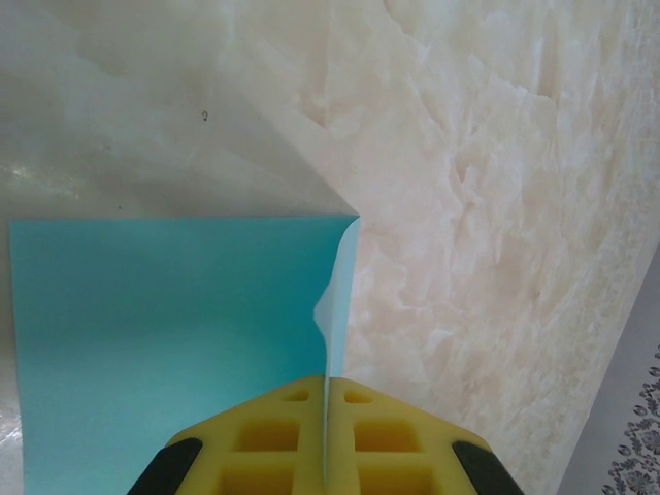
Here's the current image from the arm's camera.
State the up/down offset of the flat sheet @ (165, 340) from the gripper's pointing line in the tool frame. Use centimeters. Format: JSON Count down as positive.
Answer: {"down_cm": -0.6}
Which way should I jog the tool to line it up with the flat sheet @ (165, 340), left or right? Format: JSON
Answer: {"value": "left"}
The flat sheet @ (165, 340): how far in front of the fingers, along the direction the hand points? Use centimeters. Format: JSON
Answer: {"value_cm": 1.4}
